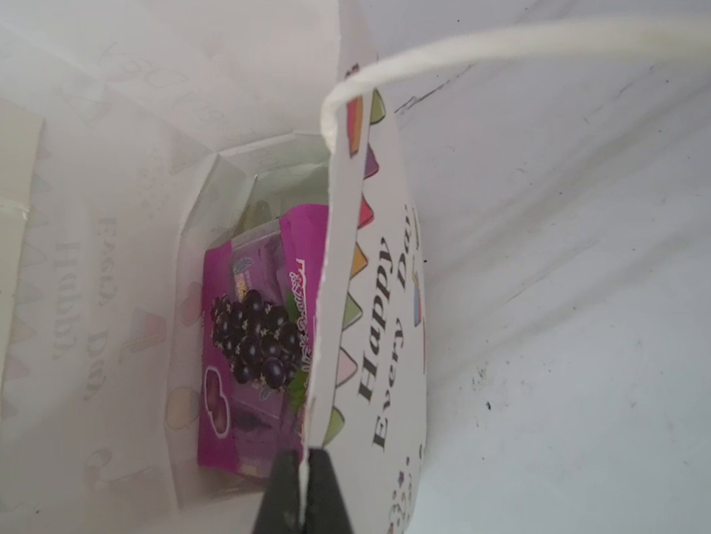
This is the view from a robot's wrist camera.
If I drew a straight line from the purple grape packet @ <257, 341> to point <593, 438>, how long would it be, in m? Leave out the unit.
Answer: 0.211
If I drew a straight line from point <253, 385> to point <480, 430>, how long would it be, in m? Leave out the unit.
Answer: 0.157
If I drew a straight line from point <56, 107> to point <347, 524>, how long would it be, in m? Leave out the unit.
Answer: 0.211
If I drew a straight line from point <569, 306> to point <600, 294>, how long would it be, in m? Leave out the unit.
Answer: 0.020
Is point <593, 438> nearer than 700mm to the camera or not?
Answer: Yes.
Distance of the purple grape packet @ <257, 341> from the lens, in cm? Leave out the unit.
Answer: 25.3
